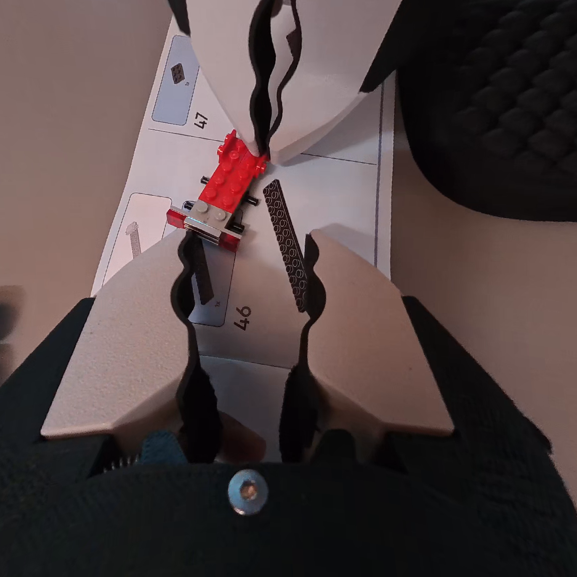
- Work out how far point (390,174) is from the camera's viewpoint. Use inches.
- 6.7 in
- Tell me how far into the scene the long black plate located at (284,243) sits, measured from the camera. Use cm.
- 15.4 cm
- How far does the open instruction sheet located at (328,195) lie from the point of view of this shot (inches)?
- 6.4 in
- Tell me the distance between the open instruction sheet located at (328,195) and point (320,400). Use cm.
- 11.3 cm
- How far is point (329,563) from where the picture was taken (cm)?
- 4.7 cm
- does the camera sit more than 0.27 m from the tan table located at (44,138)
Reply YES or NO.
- NO
